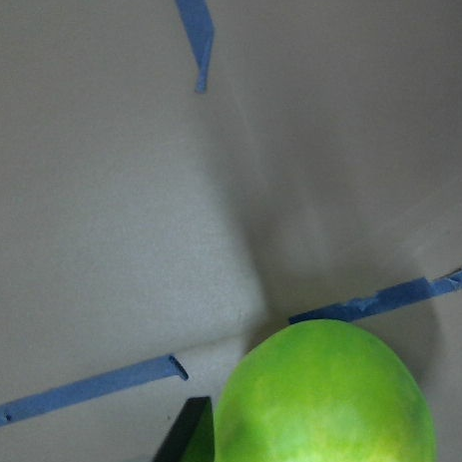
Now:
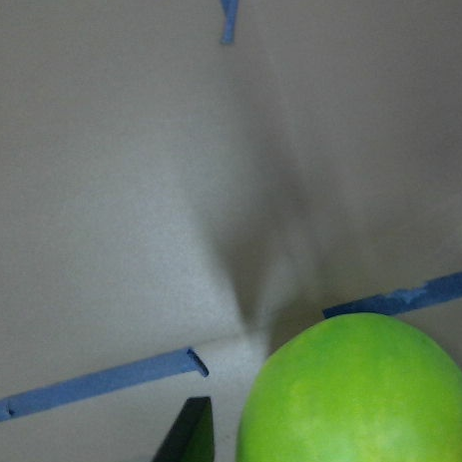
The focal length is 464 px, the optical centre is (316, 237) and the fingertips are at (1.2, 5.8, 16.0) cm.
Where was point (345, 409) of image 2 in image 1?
[299, 397]
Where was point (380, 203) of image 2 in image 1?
[335, 224]
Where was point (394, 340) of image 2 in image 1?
[345, 341]
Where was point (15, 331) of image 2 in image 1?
[14, 343]
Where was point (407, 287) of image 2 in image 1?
[361, 297]
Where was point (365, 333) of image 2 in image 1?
[321, 336]
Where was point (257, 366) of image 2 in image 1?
[232, 370]
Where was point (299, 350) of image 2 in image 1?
[264, 353]
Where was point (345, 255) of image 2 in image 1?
[307, 270]
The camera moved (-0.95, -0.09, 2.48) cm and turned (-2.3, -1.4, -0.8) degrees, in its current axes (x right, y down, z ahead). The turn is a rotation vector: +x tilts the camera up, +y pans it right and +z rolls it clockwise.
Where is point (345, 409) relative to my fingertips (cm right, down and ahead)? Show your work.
In image 1: (299, 397)
Lens distortion: small
With the camera's turn undone = (299, 397) rotated by (2.3, 1.4, 0.8) degrees = (308, 376)
Shift in x = 308 - 345 = -37 px
Pixels from centre = 308 - 316 = -8 px
Depth = (focal length * move right - pixels from centre * move ahead) / shift = (464 * (-0.95) - (-8) * 2.48) / (-37) = (-440.8 - (-19.84)) / (-37) = -420.96 / (-37) = 11.4 cm
Right of the camera = (x - centre x) * depth / focal length = (345 - 316) * 11.4 / 464 = 0.7 cm
Down from the camera = (y - centre y) * depth / focal length = (409 - 237) * 11.4 / 464 = 4.2 cm
Offset = (right, down, depth) - fingertips = (0.7, 4.2, 11.4) - (1.2, 5.8, 16.0) = (-0.5, -1.6, -4.6) cm
Would closing now pinch that exact spot? no
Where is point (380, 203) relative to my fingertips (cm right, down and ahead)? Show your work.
In image 1: (335, 224)
Lens distortion: small
With the camera's turn undone = (335, 224) rotated by (2.3, 1.4, 0.8) degrees = (347, 206)
Shift in x = 347 - 380 = -33 px
Pixels from centre = 347 - 316 = 31 px
Depth = (focal length * move right - pixels from centre * move ahead) / shift = (464 * (-0.95) - 31 * 2.48) / (-33) = (-440.8 - 76.88) / (-33) = -517.68 / (-33) = 15.7 cm
Right of the camera = (x - centre x) * depth / focal length = (380 - 316) * 15.7 / 464 = 2.2 cm
Down from the camera = (y - centre y) * depth / focal length = (203 - 237) * 15.7 / 464 = -1.2 cm
Offset = (right, down, depth) - fingertips = (2.2, -1.2, 15.7) - (1.2, 5.8, 16.0) = (1.0, -7.0, -0.3) cm
Would closing now pinch that exact spot? no
